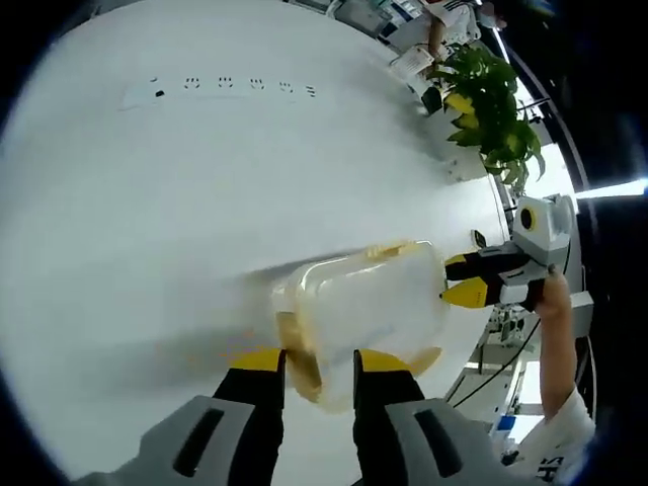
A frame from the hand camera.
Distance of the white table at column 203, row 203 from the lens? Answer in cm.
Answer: 16cm
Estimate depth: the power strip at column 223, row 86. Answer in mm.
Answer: 181mm
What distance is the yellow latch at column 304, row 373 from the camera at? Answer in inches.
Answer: 4in
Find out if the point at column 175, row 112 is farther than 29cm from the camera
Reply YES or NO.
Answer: NO
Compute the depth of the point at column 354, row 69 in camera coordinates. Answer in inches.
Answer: 14in
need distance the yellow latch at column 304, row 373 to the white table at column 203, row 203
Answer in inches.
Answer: 6in
